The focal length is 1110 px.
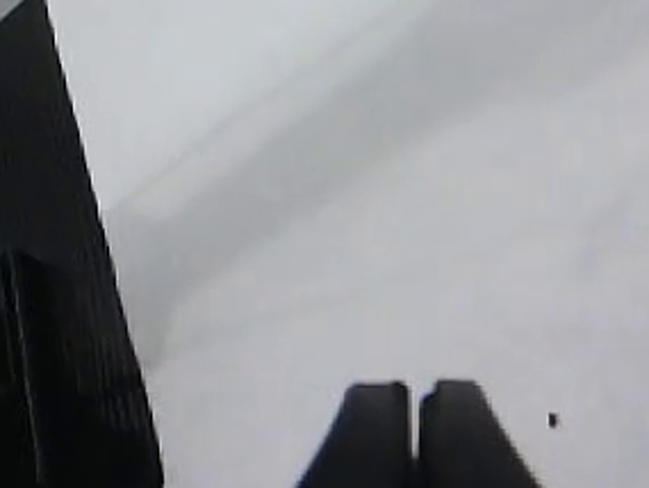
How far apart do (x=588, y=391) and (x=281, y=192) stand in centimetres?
14.8

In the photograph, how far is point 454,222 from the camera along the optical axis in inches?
12.84

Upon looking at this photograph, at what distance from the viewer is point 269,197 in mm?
386

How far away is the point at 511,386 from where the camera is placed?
11.28 inches

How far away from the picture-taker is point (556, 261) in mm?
295

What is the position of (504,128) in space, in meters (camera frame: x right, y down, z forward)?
(0.054, -0.035, 0.331)

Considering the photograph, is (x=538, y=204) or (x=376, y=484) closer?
(x=376, y=484)

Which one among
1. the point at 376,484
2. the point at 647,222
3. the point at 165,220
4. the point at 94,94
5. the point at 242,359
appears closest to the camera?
the point at 376,484

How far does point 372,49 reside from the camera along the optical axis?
39.0 cm

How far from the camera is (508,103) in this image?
334 millimetres

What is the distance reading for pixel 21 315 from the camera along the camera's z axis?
43.1 centimetres

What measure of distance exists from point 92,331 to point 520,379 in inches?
7.33

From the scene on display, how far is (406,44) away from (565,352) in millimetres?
141

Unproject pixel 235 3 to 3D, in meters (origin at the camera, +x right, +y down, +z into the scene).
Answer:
(-0.037, -0.100, 0.462)

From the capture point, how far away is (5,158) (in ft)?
1.72

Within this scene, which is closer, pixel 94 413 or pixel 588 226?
pixel 588 226

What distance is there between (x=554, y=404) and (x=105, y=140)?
0.26 meters

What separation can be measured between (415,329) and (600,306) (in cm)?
5.8

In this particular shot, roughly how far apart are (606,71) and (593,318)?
0.08 m

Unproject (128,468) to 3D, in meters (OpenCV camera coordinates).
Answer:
(-0.061, 0.070, 0.367)

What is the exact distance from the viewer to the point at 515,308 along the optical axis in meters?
0.30

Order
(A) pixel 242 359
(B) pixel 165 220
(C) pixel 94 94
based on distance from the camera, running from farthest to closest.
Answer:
(C) pixel 94 94, (B) pixel 165 220, (A) pixel 242 359
